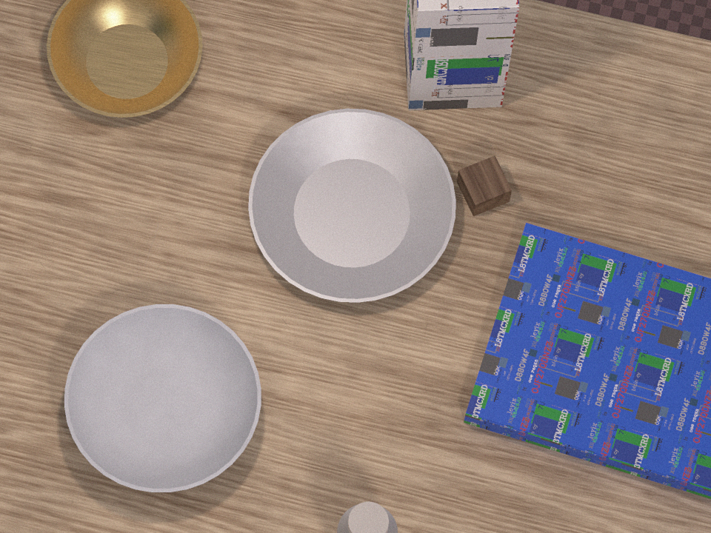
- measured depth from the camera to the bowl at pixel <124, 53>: 2.24 m.
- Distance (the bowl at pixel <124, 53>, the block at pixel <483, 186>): 0.32 m.
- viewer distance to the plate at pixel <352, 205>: 2.20 m.
